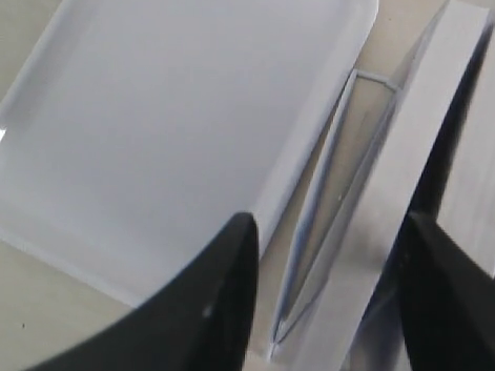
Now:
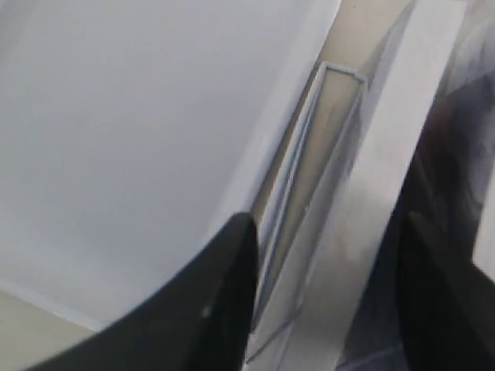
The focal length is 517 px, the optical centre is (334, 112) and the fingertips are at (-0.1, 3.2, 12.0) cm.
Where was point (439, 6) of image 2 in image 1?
[466, 13]
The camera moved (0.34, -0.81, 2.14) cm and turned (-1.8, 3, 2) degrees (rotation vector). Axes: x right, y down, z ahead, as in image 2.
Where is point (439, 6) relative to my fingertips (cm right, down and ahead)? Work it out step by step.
Same point in image 1: (466, 13)
Lens distortion: small
Without the rotation = (466, 13) rotated by (1.8, -3, -2) degrees = (435, -7)
Shift in y = -7 - 6 = -13 px
Pixels from centre = -7 - 112 = -119 px
Depth = (focal length * move down - pixels from centre * move ahead) / shift = (517 * (-0.81) - (-119) * 2.14) / (-13) = (-418.77 - (-254.66)) / (-13) = -164.11 / (-13) = 12.6 cm
Right of the camera = (x - centre x) * depth / focal length = (439 - 334) * 12.6 / 517 = 2.6 cm
Down from the camera = (y - centre y) * depth / focal length = (6 - 112) * 12.6 / 517 = -2.6 cm
Offset = (right, down, depth) - fingertips = (2.6, -2.6, 12.6) - (-0.1, 3.2, 12.0) = (2.7, -5.8, 0.6) cm
Would closing now pinch that exact spot? no
